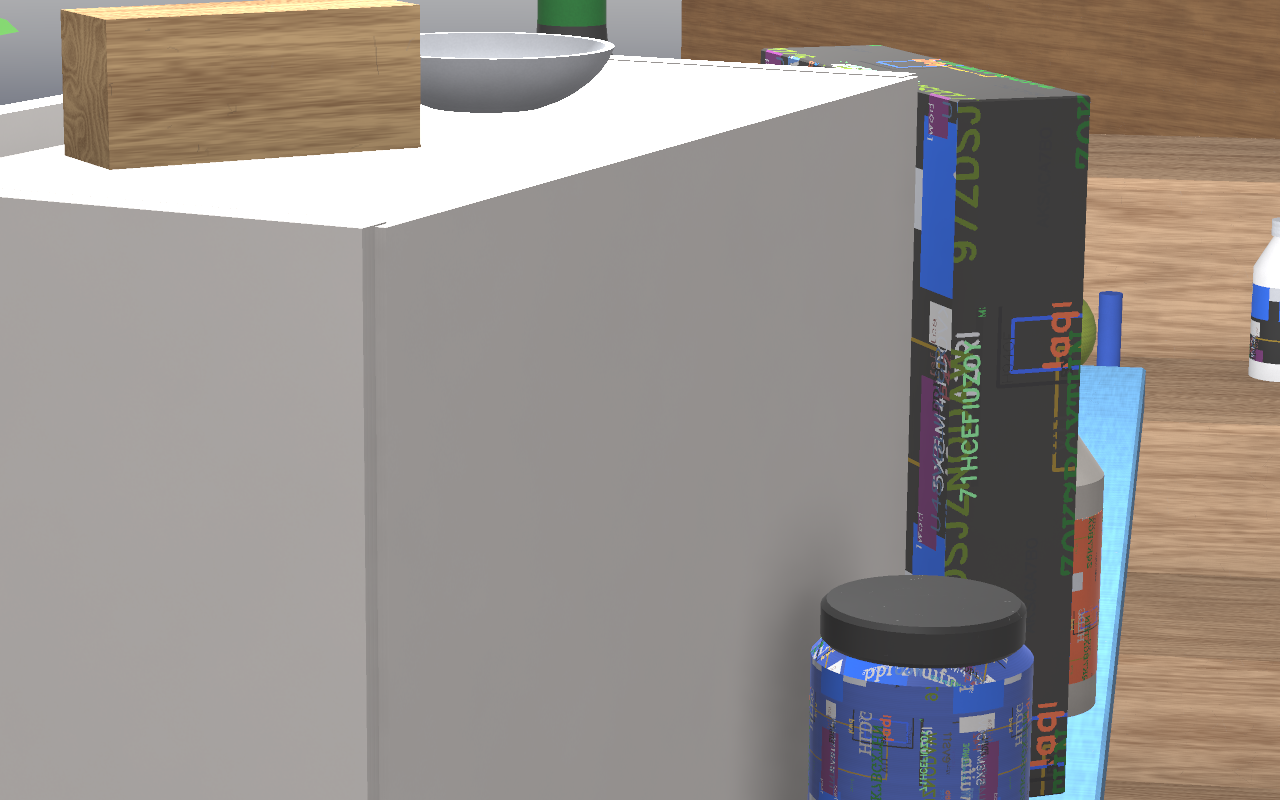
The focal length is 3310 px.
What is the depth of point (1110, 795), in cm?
292.1
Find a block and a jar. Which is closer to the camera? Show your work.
Block: pixel (239, 81), depth ≈ 101.4 cm
Jar: pixel (920, 692), depth ≈ 114.8 cm
Depths: 101.4 < 114.8
Answer: block
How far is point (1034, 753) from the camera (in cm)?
133.6
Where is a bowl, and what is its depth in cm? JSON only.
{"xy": [505, 75], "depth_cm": 111.4}
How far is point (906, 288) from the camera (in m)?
1.267
